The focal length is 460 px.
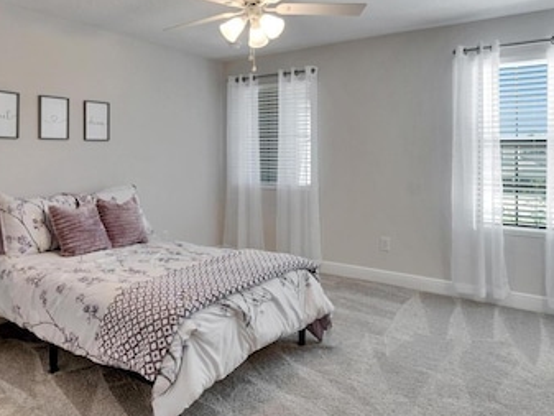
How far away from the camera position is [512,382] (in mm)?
2997

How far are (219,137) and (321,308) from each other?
9.73ft

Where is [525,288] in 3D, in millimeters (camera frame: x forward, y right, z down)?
(4319, 2020, 640)

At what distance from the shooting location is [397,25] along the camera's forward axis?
429cm

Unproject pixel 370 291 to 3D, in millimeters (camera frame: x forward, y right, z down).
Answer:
(4585, 830, 758)

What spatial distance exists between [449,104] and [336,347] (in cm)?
249

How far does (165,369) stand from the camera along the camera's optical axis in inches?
81.8

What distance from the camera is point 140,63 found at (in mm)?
4371

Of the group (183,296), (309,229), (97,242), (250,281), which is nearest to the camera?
(183,296)

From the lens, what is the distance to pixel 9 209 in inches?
118

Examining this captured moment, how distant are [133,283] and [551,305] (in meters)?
3.38

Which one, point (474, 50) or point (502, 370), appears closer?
point (502, 370)

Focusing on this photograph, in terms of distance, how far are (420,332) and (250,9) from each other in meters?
2.58

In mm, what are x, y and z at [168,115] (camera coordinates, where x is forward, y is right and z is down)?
(4787, -1196, -1009)

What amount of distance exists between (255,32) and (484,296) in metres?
3.08

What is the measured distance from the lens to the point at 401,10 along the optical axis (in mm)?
3838

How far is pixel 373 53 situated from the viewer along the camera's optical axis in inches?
185

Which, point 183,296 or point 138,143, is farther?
point 138,143

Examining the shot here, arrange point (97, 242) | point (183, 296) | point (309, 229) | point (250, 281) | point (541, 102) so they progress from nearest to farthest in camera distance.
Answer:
point (183, 296), point (250, 281), point (97, 242), point (541, 102), point (309, 229)

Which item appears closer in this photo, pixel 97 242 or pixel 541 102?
pixel 97 242

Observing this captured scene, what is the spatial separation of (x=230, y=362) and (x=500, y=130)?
10.3 feet

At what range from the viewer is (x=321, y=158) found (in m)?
5.06

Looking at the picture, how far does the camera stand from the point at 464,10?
3.92m
